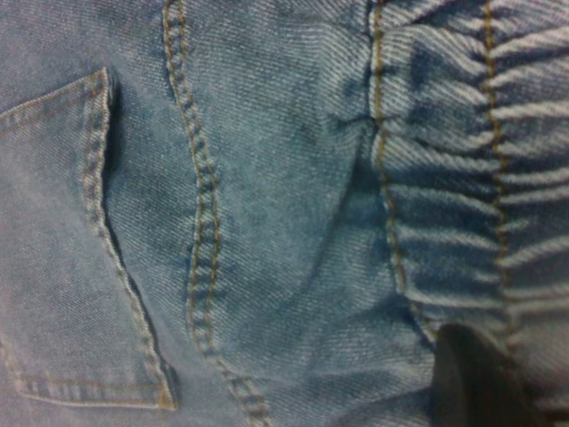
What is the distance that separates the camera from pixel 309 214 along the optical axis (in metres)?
0.133

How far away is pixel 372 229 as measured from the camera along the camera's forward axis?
12.5 centimetres

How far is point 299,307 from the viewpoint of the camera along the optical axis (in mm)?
139

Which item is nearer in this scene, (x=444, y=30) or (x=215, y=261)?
(x=444, y=30)

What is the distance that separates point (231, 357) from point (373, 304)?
0.153 ft

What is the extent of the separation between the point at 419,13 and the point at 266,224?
0.203ft

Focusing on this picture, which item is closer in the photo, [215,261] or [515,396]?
[515,396]

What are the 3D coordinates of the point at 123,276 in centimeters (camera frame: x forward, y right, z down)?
(17.5, -5.2, 2.0)

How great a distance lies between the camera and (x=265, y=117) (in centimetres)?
13.5

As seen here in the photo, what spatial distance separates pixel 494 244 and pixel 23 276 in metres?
0.173

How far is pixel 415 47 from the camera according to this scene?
11.3 centimetres

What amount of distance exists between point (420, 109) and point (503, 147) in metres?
0.018

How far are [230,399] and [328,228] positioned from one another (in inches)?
2.59

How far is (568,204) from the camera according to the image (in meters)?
0.103

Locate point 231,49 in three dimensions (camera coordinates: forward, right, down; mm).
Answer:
(138, -13, -41)

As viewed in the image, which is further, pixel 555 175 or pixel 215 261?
pixel 215 261

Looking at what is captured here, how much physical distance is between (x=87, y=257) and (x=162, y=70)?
7.4cm

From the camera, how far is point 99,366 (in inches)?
7.73

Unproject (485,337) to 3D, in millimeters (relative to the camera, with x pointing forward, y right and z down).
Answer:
(116, 42, 26)

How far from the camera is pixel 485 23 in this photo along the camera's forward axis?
4.19 inches

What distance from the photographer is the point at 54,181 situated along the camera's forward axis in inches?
7.20
